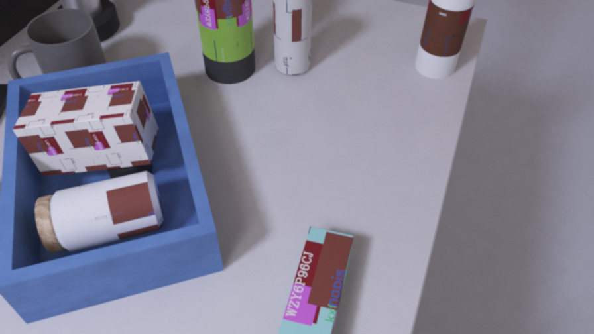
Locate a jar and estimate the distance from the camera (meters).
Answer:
(99, 213), 0.533 meters

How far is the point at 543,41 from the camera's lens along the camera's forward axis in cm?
199.5

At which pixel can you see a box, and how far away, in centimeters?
[88, 128], 56.3 centimeters

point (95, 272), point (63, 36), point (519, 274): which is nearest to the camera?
point (95, 272)

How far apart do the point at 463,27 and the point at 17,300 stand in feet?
2.06

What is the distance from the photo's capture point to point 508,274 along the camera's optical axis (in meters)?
1.33

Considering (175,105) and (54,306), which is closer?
(54,306)

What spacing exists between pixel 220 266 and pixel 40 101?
0.28 m

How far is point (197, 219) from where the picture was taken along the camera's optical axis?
0.60 metres

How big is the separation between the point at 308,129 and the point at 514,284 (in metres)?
0.88

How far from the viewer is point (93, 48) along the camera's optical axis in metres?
0.69

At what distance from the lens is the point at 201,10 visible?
685mm

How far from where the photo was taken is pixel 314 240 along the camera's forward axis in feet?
1.78

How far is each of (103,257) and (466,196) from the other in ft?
3.96

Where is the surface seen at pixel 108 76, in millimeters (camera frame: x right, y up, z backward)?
(-244, 117, -674)

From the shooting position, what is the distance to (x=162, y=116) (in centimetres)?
71.3

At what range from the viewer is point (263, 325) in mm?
520

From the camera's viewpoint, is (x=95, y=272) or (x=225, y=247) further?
(x=225, y=247)

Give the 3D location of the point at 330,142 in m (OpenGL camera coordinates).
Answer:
(0.044, 0.032, -0.688)
